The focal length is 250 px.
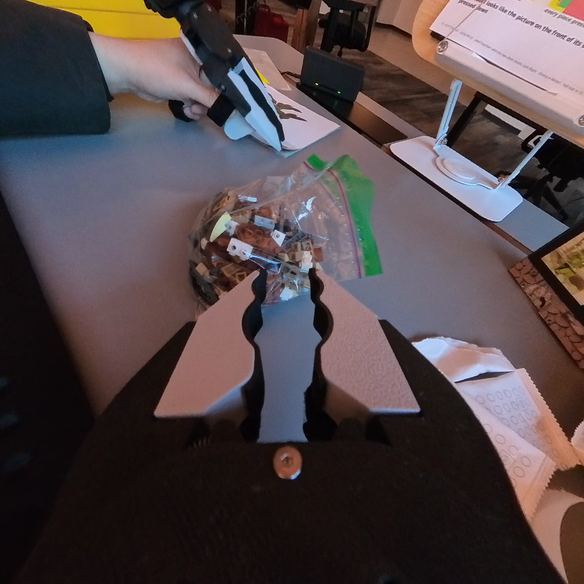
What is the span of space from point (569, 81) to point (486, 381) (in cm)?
34.0

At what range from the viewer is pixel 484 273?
1.002 feet

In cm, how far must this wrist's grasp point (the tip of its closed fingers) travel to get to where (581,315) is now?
31.5

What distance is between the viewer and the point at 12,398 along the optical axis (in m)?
0.127

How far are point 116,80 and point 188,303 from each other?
0.286m

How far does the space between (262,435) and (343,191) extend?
7.02 inches

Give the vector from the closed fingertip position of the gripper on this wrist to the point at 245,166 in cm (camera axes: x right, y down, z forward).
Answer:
(-6.0, -15.1, 16.9)

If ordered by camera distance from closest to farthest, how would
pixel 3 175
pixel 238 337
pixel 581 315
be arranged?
pixel 238 337 < pixel 3 175 < pixel 581 315

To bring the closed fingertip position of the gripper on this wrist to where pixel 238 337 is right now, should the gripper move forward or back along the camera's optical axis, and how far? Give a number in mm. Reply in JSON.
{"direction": "back", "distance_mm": 67}

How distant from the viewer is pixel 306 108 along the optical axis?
460 millimetres

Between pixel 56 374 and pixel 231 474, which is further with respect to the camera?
pixel 56 374

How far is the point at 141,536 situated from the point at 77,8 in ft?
1.662

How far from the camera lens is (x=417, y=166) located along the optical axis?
427 millimetres

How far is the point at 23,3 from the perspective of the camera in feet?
0.709

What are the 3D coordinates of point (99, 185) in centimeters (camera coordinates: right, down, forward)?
(-19.6, -10.9, 24.9)

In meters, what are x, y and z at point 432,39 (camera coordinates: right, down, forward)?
(0.195, -0.349, 0.340)

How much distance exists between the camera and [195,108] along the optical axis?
1.067 ft

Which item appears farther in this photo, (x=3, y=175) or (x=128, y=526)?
(x=3, y=175)

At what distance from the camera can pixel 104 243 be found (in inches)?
8.41

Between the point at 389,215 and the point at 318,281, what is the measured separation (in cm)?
26.1

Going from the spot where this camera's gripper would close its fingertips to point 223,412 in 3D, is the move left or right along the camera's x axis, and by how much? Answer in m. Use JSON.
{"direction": "left", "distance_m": 0.017}

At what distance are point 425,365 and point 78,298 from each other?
229 millimetres

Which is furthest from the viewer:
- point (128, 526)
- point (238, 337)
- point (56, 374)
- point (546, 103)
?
point (546, 103)

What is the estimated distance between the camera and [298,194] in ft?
0.605

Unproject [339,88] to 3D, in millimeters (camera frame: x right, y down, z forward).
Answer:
(101, -434, 523)

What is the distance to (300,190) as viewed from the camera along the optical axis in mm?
185

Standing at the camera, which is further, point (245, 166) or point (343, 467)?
point (245, 166)
